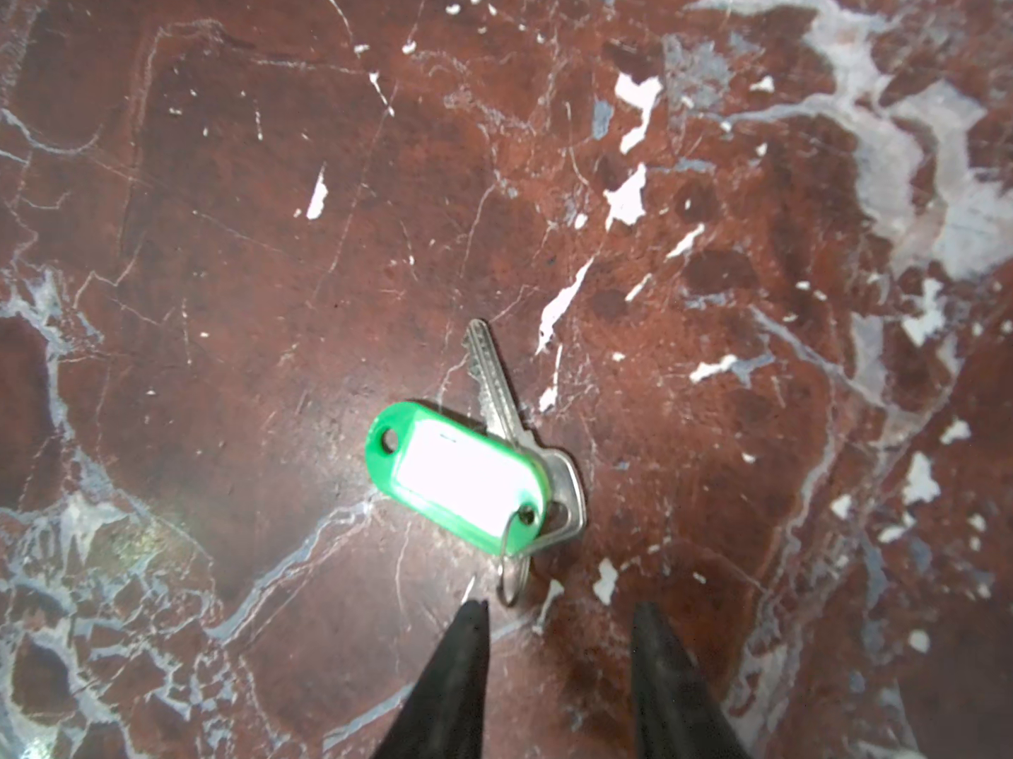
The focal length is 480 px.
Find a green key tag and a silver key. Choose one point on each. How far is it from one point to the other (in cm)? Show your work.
Green key tag: at (450, 472), depth ≈ 11.0 cm
Silver key: at (507, 427), depth ≈ 11.4 cm
Difference across the image ≈ 1.5 cm
Depth difference = 11.4 - 11.0 = 0.4 cm
Straight-line distance = sqrt(difference across the image^2 + depth difference^2) = sqrt(1.5^2 + 0.4^2) = 1.6 cm
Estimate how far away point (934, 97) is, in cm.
10.0
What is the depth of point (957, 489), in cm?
9.5
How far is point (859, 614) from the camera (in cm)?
9.7
